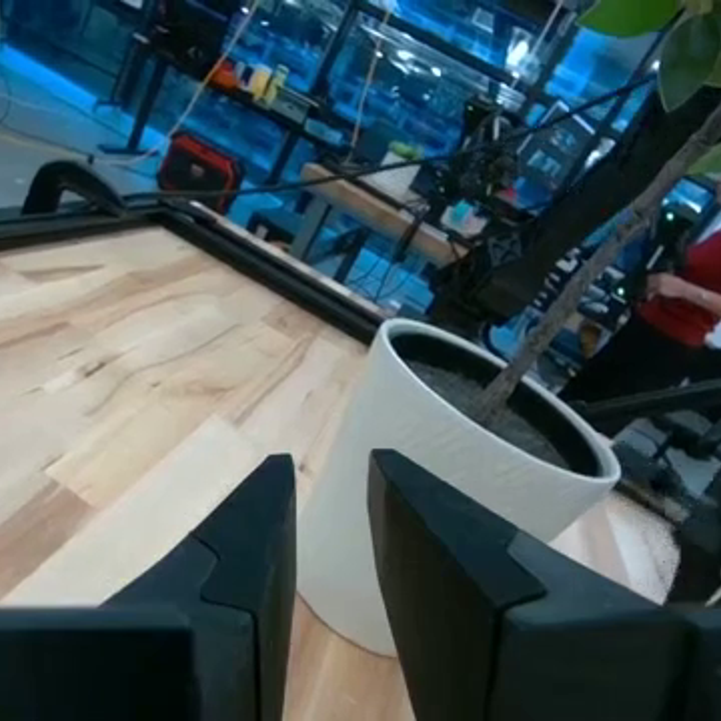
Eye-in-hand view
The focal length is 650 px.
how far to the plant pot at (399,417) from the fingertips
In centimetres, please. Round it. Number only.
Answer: 18
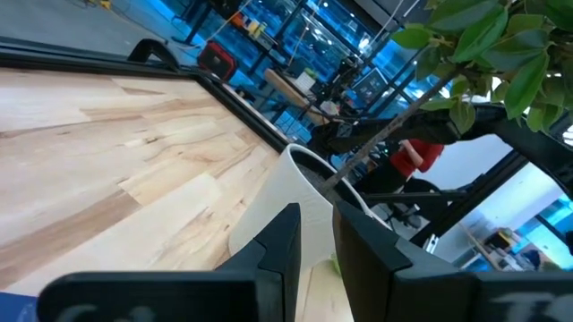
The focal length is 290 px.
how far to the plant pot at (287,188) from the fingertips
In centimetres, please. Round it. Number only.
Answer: 18
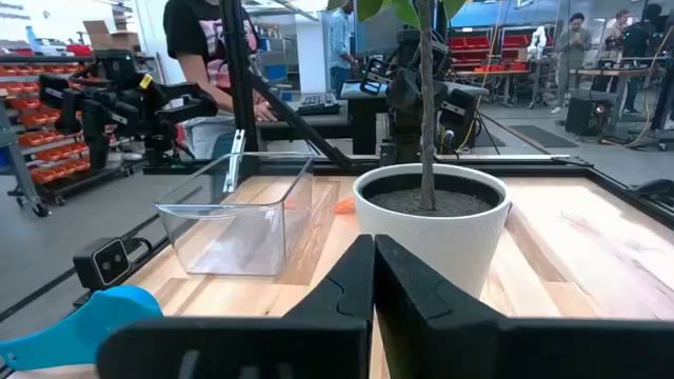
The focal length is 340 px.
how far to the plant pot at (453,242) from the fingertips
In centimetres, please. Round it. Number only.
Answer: 16
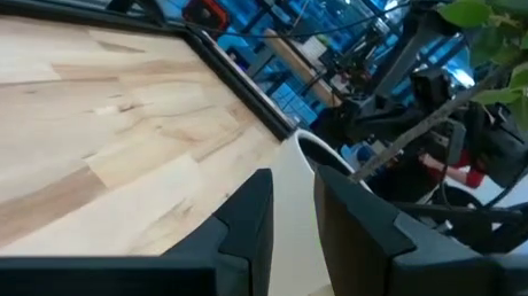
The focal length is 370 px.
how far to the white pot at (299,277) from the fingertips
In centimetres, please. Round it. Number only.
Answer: 23
